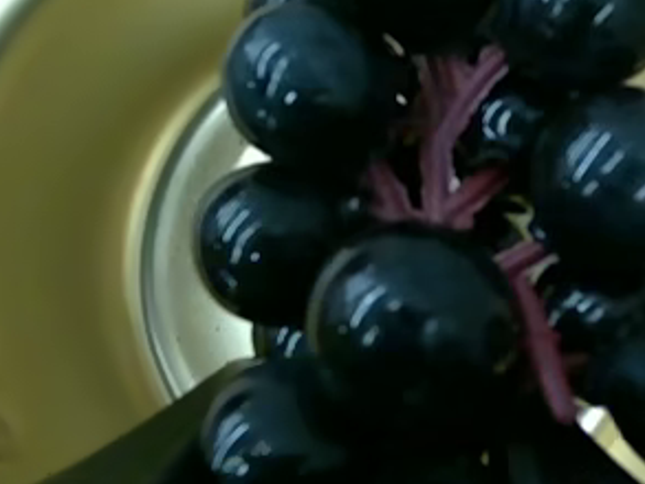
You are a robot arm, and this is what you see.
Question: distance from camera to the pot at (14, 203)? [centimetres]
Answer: About 18.4 cm.

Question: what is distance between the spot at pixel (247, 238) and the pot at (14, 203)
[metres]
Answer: Close to 0.096 m.

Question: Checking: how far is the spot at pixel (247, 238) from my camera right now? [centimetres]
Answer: 10.3 cm.

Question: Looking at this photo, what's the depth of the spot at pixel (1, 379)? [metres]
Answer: Its depth is about 0.181 m.

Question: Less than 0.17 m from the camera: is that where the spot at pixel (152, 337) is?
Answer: no

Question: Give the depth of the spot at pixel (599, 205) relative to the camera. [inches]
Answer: About 3.5 in.

